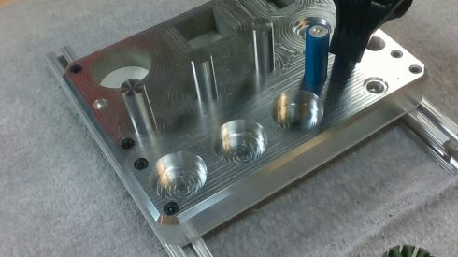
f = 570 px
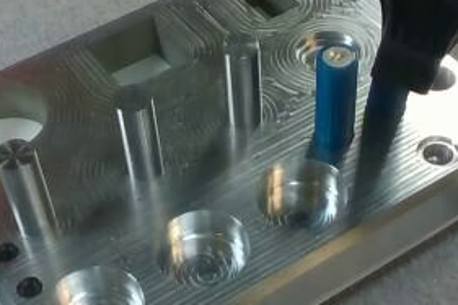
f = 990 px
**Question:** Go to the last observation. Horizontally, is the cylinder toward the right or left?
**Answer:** Left.

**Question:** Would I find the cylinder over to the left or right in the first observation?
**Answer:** Right.

